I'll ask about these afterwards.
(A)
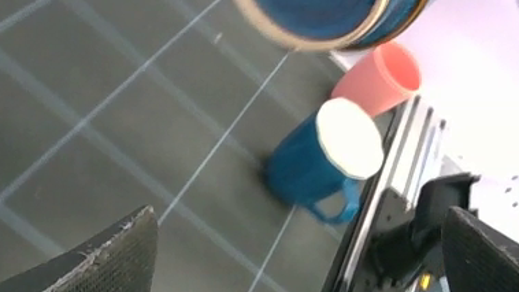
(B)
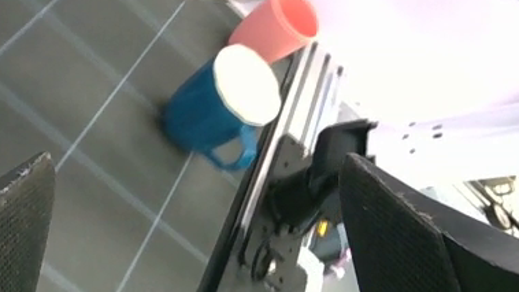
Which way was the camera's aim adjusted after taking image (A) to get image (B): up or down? Down
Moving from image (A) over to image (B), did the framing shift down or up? Down
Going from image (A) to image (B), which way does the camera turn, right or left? Right
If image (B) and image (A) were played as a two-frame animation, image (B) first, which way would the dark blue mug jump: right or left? Right
